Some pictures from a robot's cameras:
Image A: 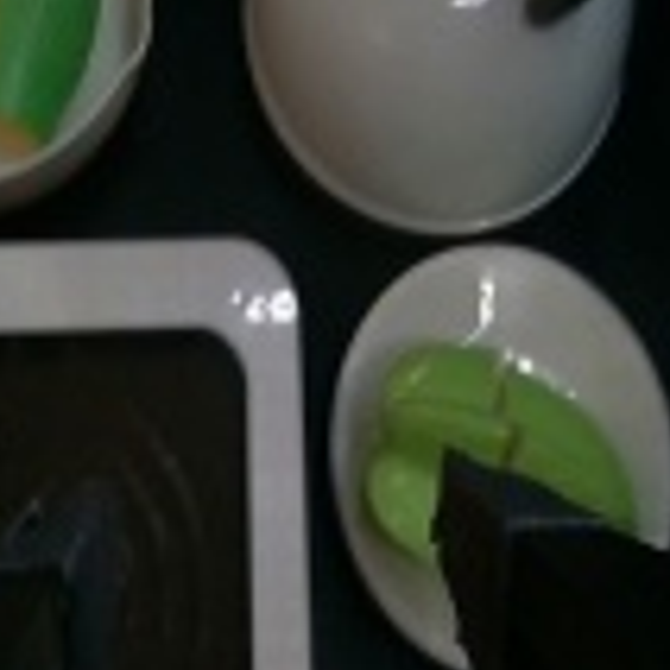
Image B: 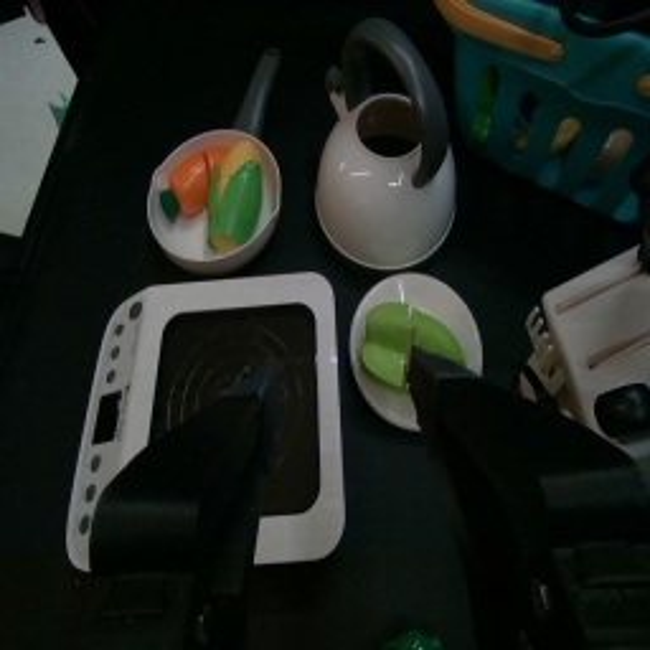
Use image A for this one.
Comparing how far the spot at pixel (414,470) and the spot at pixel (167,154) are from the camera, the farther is the spot at pixel (167,154).
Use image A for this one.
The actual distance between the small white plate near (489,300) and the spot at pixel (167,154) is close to 103 mm.
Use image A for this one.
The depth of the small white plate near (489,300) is 290 mm.
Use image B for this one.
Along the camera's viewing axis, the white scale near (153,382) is 269 mm out.
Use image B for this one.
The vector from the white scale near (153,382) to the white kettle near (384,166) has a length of 198 mm.
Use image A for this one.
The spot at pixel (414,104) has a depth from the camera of 276 mm.
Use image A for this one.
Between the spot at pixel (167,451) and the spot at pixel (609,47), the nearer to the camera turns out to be the spot at pixel (167,451).
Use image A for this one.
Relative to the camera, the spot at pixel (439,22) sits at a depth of 268 mm.
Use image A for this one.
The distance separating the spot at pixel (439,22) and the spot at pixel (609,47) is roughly 56 mm.
